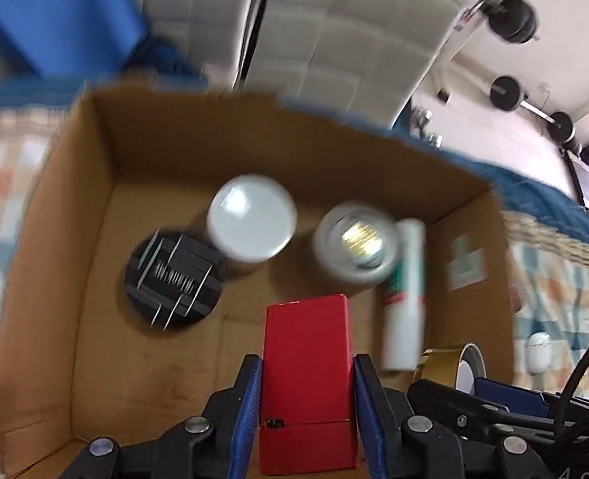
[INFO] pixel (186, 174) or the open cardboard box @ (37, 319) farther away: Pixel (186, 174).
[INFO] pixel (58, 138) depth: 5.8 in.
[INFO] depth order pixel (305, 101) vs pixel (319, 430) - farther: Pixel (305, 101).
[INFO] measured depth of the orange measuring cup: Orange measuring cup not visible.
